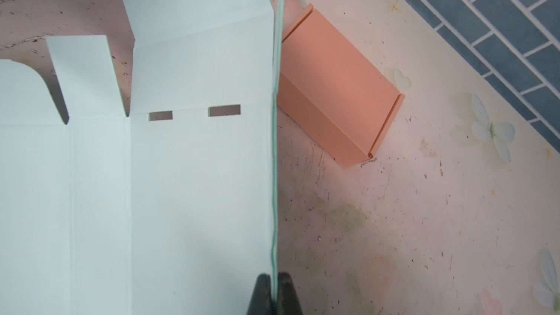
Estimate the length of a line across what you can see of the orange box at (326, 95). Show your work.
Physical size ≈ 11.2 cm
Edge pixels: (298, 124), (364, 56)
Size in pixels = √((364 − 298)² + (124 − 56)²) = 95 px
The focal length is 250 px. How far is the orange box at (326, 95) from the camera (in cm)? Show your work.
Depth = focal length × physical size / size in pixels = 250 × 11.2 / 95 = 29.5 cm
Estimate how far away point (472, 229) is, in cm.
34.2
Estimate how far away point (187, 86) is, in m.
0.14
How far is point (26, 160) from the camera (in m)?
0.17
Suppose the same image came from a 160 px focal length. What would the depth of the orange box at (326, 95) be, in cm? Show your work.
Depth = focal length × physical size / size in pixels = 160 × 11.2 / 95 = 18.9 cm
